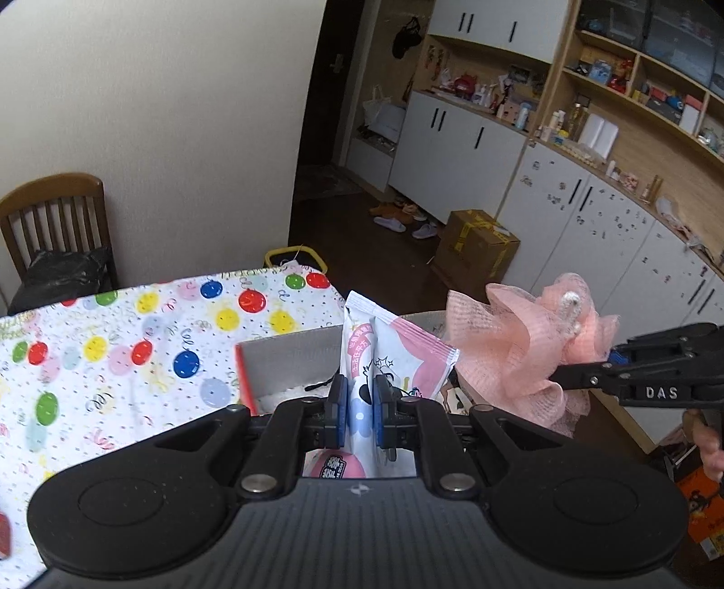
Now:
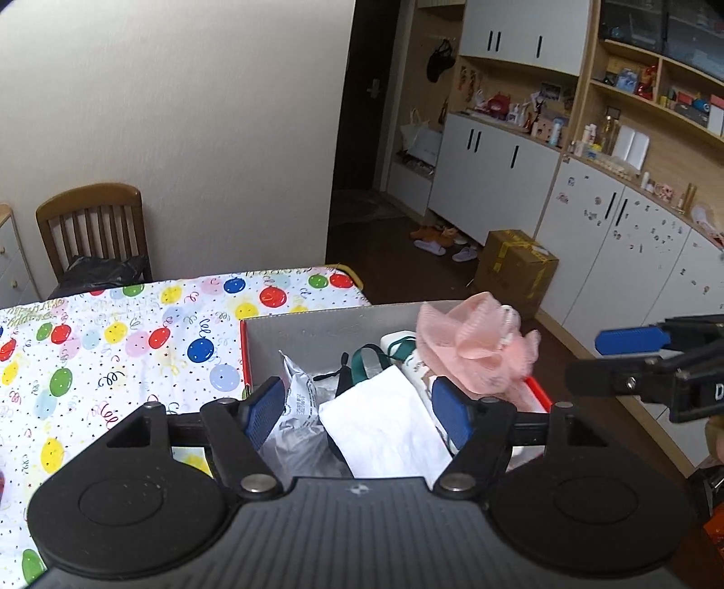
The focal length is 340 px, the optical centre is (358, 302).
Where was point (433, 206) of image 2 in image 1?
[393, 183]
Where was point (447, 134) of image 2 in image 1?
[410, 112]
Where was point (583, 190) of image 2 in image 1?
[548, 175]
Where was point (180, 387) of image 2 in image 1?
[172, 406]
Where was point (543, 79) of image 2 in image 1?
[512, 62]
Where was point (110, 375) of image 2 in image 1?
[97, 397]
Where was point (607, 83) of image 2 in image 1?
[580, 72]
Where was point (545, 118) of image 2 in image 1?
[512, 101]
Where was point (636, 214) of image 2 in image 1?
[600, 201]
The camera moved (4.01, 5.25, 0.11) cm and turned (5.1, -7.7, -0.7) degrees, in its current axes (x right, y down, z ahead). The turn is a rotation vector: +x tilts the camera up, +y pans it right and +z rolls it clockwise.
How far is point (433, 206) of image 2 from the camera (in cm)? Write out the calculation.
Same point in image 1: (393, 183)
Lens distortion: small
With the camera's turn undone = (393, 183) rotated by (-5.1, 7.7, 0.7) degrees = (440, 214)
Parallax in y = 214 - 206 = 8 px, too small to triangulate
Estimated depth ≈ 254.7 cm
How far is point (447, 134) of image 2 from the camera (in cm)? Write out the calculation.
Same point in image 1: (410, 112)
Lens distortion: too large to triangulate
Estimated depth ≈ 220.1 cm
